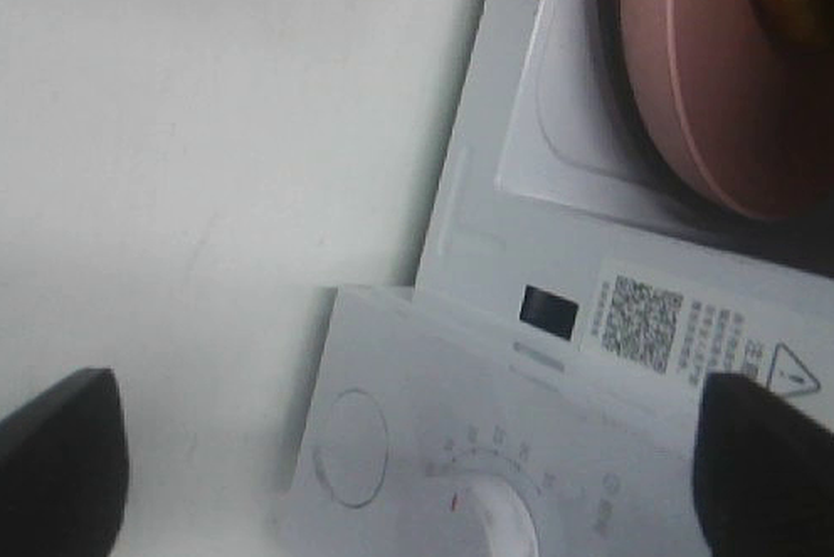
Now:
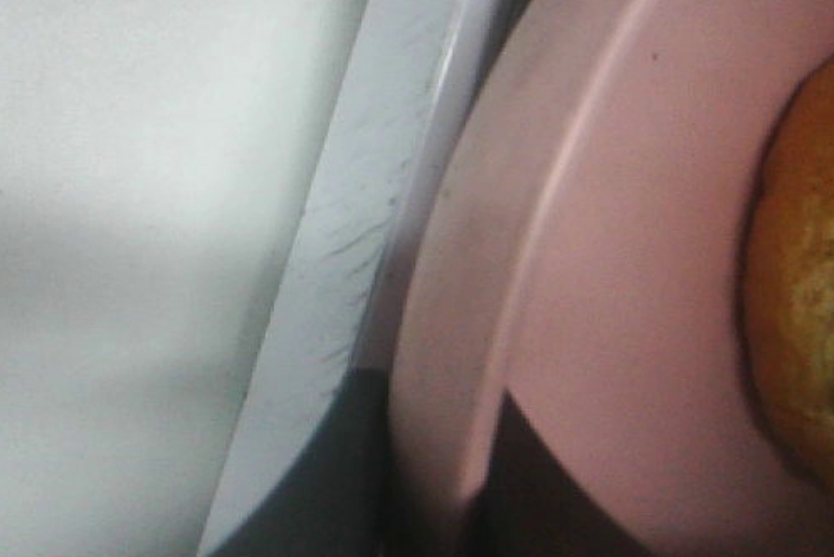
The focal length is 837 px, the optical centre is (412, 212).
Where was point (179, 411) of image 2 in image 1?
[434, 43]
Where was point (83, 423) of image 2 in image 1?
[396, 39]
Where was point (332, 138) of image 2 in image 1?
out of view
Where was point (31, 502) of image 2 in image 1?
[376, 77]
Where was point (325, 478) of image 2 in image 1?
on the gripper
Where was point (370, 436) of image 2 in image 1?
on the gripper
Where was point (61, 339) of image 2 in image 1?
out of view
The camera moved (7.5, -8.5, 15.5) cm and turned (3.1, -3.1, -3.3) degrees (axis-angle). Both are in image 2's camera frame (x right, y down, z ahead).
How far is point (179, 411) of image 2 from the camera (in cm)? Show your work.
Same point in image 1: (434, 43)
Lens distortion: small
With the camera's turn undone = (434, 43) rotated by (-3.1, 3.1, 3.3) degrees = (487, 92)
Shift in y = 92 - 411 = -319 px
Pixels from centre = 92 - 212 = -120 px
Depth = (focal length * move down - pixels from centre * move ahead) / shift = (837 * (-8.5) - (-120) * 15.5) / (-319) = (-7114.5 - (-1860)) / (-319) = -5254.5 / (-319) = 16.5 cm
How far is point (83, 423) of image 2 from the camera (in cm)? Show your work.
Same point in image 1: (396, 39)
Lens distortion: small
With the camera's turn undone = (396, 39) rotated by (-3.1, 3.1, 3.3) degrees = (450, 86)
Shift in x = 450 - 83 = 367 px
Pixels from centre = 450 - 412 = 38 px
Depth = (focal length * move right - pixels from centre * move ahead) / shift = (837 * 7.5 - 38 * 15.5) / 367 = (6277.5 - 589) / 367 = 5688.5 / 367 = 15.5 cm
